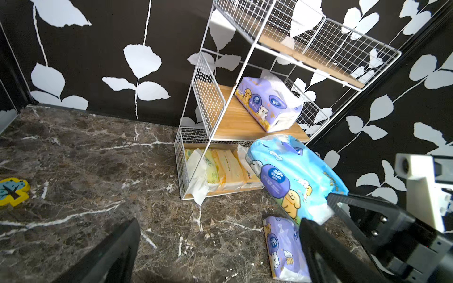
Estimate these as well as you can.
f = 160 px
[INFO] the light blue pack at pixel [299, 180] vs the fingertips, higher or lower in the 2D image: higher
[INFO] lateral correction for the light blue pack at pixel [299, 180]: right
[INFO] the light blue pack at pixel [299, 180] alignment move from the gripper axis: 0.114 m right, 0.070 m down
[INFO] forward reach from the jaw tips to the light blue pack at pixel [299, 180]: 0.119 m
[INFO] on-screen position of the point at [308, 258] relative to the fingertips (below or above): below
